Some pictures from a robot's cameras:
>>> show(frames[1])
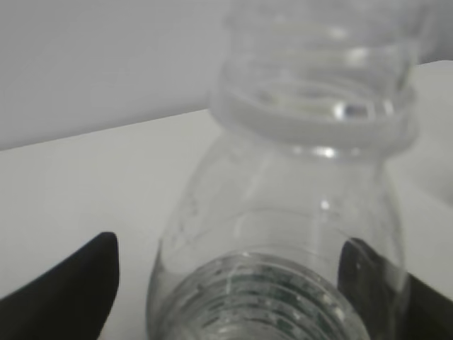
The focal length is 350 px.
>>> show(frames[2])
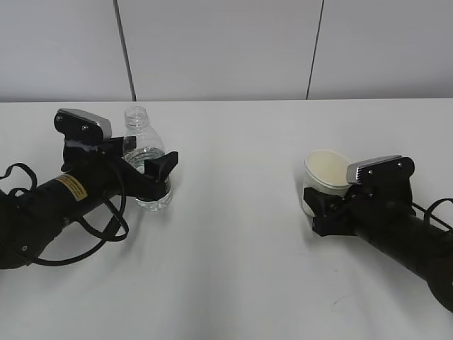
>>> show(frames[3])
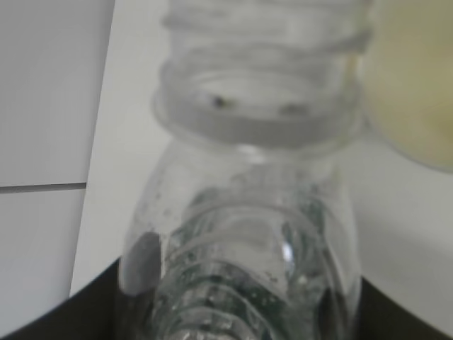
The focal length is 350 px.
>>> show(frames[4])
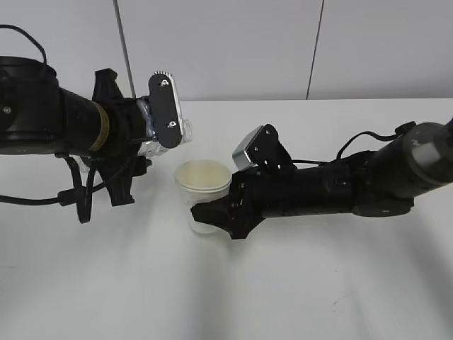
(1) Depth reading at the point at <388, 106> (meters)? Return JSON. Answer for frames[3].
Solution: {"estimate_m": 0.205}
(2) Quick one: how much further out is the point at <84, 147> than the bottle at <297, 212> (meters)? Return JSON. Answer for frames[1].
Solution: {"estimate_m": 0.072}
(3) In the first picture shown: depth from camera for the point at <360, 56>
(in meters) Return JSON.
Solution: {"estimate_m": 0.559}
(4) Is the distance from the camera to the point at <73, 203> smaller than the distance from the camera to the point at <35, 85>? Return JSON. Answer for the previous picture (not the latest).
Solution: {"estimate": false}
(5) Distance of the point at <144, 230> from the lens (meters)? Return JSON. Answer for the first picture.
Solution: {"estimate_m": 0.244}
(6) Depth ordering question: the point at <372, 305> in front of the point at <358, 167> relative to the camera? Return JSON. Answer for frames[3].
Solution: {"estimate": true}
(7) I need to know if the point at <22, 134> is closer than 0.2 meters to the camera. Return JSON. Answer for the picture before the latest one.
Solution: {"estimate": false}
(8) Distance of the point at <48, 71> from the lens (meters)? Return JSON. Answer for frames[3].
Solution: {"estimate_m": 0.361}
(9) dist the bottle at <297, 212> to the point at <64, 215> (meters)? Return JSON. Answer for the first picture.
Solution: {"estimate_m": 0.172}
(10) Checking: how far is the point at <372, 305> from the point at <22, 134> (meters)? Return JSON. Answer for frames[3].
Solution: {"estimate_m": 0.373}
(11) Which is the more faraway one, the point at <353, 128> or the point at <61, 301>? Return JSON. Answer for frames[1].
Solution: {"estimate": "point at <353, 128>"}
